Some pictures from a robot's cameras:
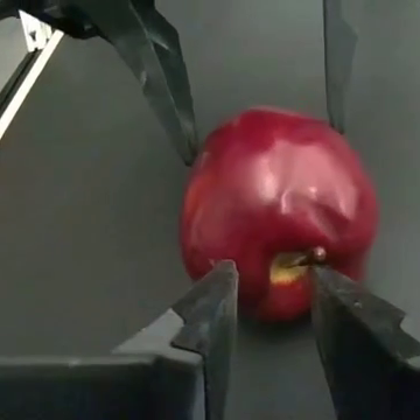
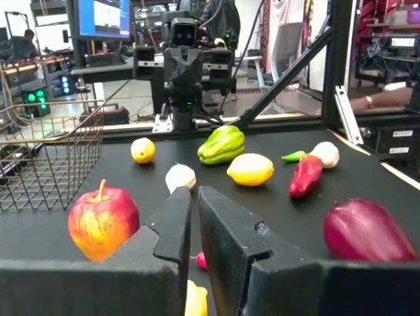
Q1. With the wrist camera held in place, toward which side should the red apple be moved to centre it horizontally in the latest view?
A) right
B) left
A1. A

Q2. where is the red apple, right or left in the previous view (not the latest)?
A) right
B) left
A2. A

